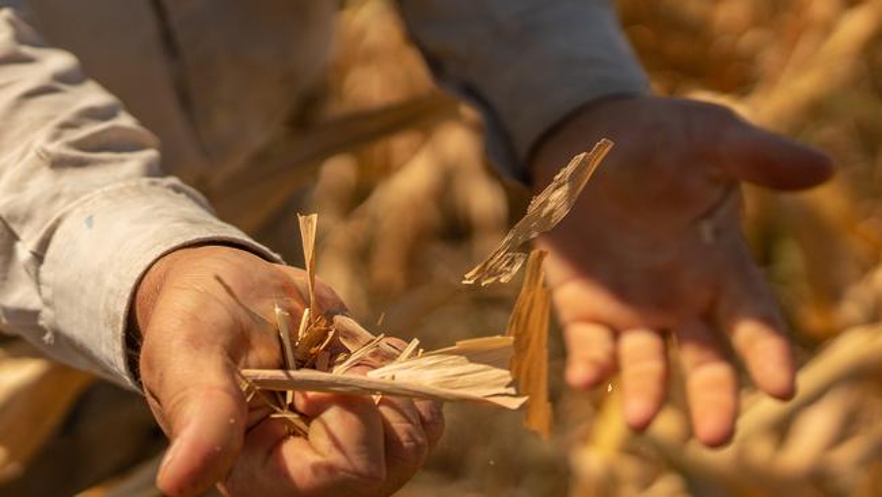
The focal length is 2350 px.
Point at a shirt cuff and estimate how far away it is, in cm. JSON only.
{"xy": [118, 265], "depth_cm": 101.7}
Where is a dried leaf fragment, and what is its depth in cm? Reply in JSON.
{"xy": [532, 345], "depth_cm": 97.8}
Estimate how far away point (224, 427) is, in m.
0.90
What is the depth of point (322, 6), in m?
1.41
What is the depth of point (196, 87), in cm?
131.8
